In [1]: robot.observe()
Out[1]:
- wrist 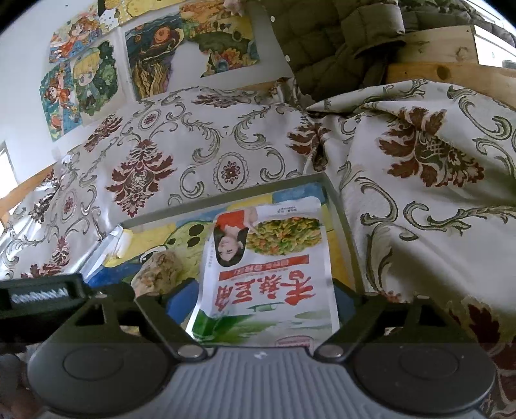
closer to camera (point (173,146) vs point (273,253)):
point (273,253)
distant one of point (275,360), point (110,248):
point (110,248)
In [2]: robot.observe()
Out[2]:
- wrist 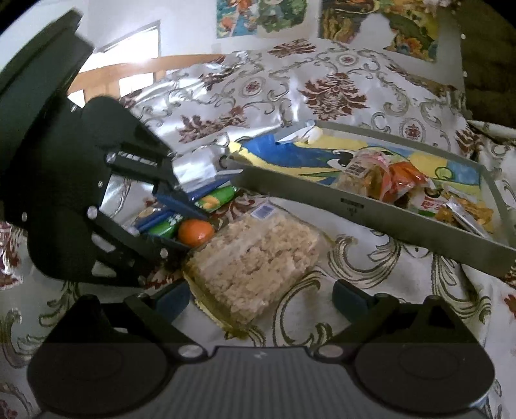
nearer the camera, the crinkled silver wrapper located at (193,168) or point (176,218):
point (176,218)
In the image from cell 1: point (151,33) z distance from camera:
665 mm
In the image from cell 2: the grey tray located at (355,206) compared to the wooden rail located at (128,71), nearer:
the grey tray
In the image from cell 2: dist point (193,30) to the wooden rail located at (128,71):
822 mm
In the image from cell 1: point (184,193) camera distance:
404 mm
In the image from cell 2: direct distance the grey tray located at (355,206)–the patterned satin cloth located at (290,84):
441 mm
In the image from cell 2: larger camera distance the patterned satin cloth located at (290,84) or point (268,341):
the patterned satin cloth located at (290,84)
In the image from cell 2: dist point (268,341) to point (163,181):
138 mm
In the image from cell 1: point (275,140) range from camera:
436 mm
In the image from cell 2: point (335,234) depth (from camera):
196 mm
